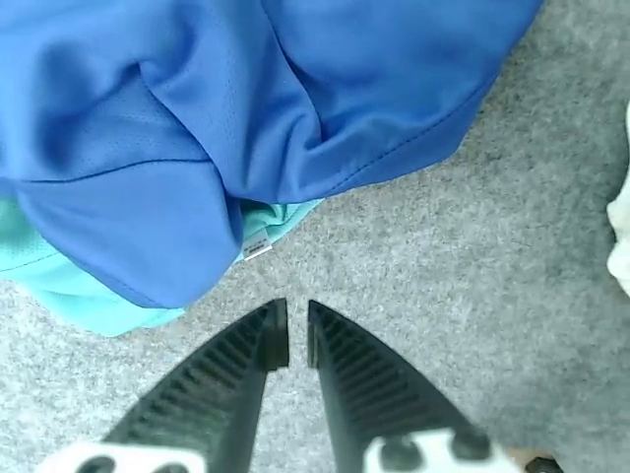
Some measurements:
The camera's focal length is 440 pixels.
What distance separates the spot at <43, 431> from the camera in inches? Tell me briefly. Somewhere near 10.0in.
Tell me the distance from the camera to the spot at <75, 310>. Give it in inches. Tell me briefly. Estimated at 8.1in.
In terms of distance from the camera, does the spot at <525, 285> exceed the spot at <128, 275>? Yes.
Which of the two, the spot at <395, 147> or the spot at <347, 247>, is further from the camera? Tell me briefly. The spot at <347, 247>, by depth.
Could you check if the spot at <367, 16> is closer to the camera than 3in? No.
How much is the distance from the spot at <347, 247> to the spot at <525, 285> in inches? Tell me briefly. Best guess: 3.5in.
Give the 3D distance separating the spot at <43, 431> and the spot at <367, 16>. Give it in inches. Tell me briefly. That's roughly 10.8in.
